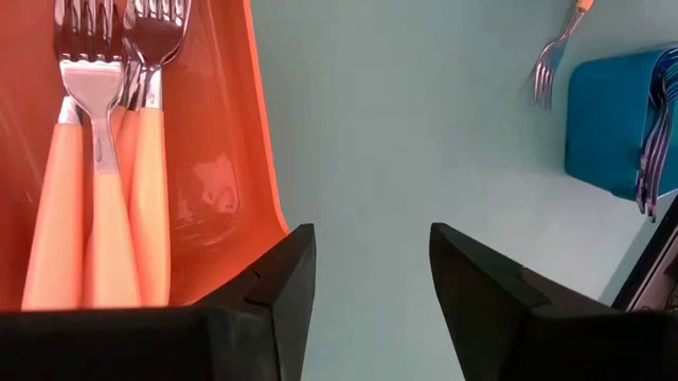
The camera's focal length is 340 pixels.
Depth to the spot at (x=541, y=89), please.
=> 30.4cm from the camera.
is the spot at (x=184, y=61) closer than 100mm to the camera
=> No
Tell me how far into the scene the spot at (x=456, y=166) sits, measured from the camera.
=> Looks like 28.9cm.
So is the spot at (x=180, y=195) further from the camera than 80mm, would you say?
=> Yes
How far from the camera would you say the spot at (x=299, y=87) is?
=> Roughly 22.5cm.
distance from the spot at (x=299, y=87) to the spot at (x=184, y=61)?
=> Straight line: 6.9cm.
